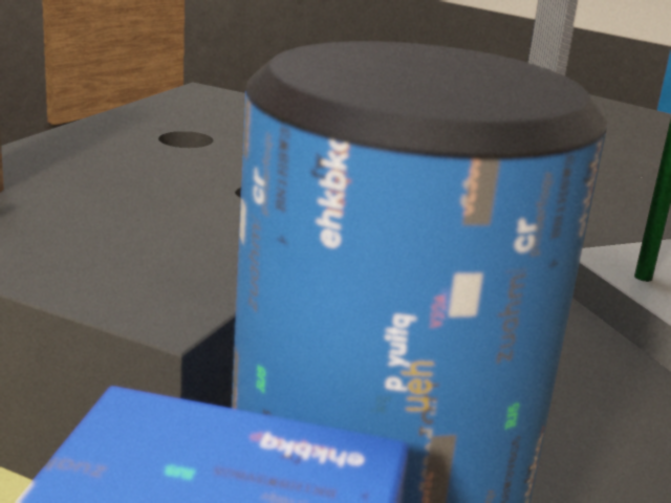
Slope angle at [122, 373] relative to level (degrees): 90
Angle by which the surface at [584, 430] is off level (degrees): 0
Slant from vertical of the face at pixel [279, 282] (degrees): 0
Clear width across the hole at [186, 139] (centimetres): 2
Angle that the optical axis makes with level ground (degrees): 24
